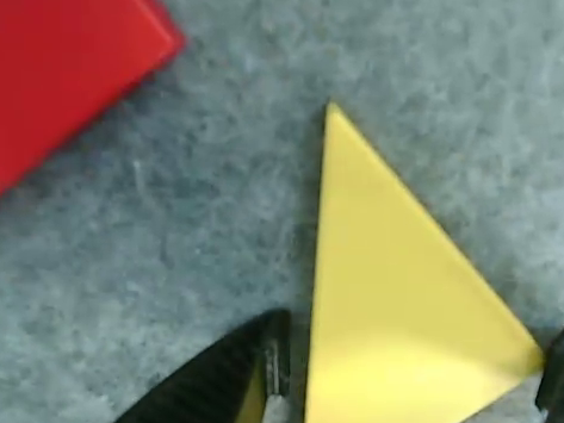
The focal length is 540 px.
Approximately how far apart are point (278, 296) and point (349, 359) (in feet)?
0.067

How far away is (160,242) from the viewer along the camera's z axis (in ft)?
0.376

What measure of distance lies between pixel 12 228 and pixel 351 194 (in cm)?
7.1

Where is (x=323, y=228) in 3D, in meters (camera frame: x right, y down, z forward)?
(0.008, 0.003, 0.103)

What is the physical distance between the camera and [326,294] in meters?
0.107

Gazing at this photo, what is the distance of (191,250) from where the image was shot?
115mm

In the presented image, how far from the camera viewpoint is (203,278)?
0.117 m

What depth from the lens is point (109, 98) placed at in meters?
0.097

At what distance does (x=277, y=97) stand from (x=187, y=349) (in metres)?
0.060

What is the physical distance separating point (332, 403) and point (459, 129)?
0.063m

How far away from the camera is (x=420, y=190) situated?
0.347 feet

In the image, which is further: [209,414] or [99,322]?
[99,322]

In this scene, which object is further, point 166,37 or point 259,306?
point 259,306

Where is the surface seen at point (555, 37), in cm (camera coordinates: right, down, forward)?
(4.9, -3.1, 9.4)

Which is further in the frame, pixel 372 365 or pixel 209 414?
pixel 372 365

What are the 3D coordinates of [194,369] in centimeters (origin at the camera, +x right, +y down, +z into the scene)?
(-1.6, 2.9, 9.9)

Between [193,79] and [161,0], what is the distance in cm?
1.4

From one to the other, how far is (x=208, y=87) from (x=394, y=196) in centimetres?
4.0

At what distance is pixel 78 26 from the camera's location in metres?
0.093

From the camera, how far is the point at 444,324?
107 millimetres

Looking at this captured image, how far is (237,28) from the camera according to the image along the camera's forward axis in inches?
3.90
